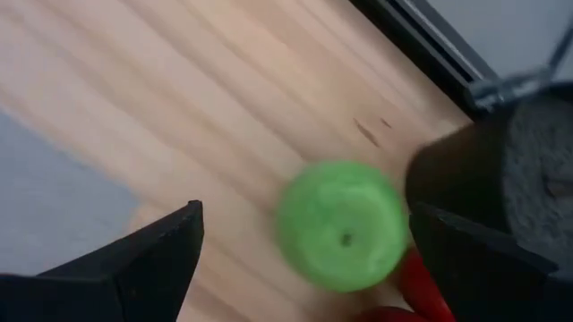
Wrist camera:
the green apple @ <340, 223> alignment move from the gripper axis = 1.8 centimetres right / 2.6 centimetres down
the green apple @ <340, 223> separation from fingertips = 4.6 centimetres
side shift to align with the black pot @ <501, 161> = 10.3 centimetres right
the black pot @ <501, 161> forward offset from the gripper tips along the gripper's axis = 4.6 centimetres
